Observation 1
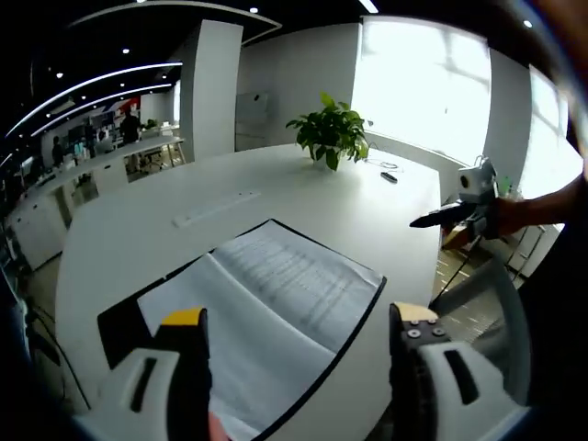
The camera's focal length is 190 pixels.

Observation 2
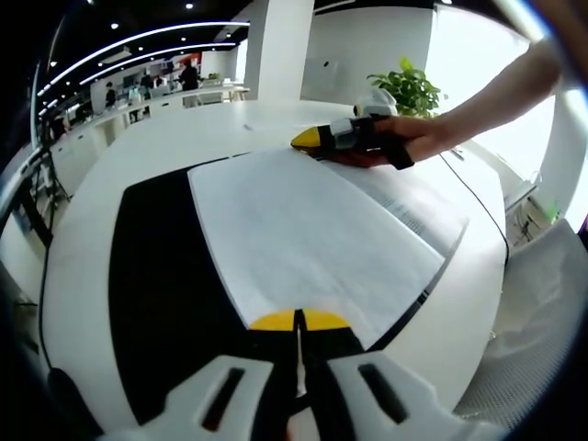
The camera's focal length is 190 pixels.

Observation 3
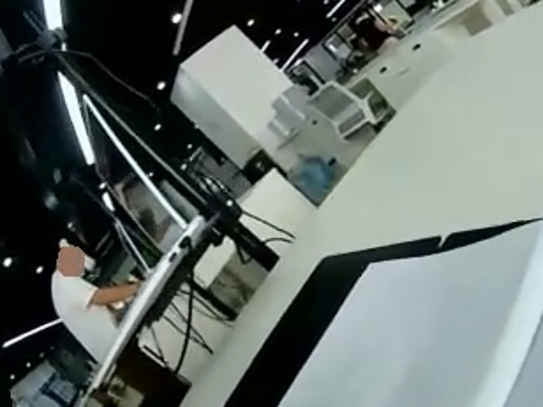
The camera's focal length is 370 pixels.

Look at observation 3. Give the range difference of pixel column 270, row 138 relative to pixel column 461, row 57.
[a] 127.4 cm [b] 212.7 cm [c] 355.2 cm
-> [c]
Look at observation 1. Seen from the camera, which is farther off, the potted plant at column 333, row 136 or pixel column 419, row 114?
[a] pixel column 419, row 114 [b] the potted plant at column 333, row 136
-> [a]
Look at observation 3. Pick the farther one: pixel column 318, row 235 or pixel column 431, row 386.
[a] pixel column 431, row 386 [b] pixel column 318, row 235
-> [b]
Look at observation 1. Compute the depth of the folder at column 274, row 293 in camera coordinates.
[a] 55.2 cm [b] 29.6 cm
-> [b]
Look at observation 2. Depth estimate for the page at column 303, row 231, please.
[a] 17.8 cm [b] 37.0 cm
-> [a]
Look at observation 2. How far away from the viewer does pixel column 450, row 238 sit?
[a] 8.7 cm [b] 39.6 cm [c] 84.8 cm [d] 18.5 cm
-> [d]
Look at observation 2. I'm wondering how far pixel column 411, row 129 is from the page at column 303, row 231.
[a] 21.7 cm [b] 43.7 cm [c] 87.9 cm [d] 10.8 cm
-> [a]
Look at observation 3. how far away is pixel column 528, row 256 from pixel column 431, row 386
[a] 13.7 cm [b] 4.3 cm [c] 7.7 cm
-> [c]
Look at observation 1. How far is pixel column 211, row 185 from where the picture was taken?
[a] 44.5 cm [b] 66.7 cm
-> [b]
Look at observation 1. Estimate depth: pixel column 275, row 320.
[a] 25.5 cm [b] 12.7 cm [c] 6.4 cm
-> [a]
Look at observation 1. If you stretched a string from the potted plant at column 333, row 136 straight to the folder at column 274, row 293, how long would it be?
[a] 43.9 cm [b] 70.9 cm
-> [b]
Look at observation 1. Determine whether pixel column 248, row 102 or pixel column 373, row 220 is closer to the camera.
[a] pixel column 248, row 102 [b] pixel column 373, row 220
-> [b]
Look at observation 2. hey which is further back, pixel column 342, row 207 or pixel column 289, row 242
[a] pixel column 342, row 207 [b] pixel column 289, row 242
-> [a]
